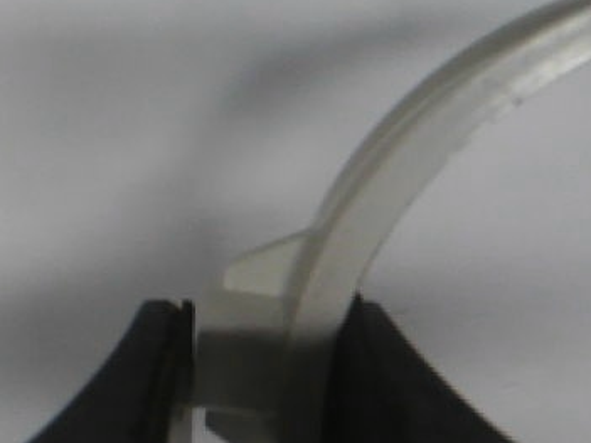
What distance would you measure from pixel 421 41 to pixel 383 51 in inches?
0.44

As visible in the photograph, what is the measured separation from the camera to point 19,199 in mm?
199

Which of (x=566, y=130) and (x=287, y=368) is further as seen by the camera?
(x=566, y=130)

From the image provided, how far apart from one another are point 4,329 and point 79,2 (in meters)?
0.082

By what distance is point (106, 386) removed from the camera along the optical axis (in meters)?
0.096

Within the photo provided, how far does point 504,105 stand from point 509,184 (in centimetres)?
12.1

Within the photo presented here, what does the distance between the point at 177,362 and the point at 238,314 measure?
0.044 ft

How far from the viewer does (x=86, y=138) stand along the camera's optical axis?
0.202m

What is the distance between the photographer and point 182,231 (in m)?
0.210

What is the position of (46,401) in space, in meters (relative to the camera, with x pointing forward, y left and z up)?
(0.207, 0.062, -0.045)

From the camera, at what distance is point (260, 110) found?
8.33 inches

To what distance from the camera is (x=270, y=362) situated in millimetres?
121

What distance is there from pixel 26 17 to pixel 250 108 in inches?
2.33

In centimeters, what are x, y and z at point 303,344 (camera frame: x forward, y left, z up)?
(11.7, -0.1, -1.7)

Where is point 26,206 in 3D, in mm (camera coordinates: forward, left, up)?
(200, 66, 4)

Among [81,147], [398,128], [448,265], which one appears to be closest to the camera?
[398,128]

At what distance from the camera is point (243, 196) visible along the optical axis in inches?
8.39

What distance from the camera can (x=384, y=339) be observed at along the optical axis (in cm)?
10.9

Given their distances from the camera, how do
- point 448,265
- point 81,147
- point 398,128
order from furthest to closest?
point 448,265 → point 81,147 → point 398,128

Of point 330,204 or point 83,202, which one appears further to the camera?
point 83,202

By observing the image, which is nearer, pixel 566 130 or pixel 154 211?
pixel 154 211

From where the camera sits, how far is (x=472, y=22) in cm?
22.3

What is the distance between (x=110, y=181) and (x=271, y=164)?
42mm
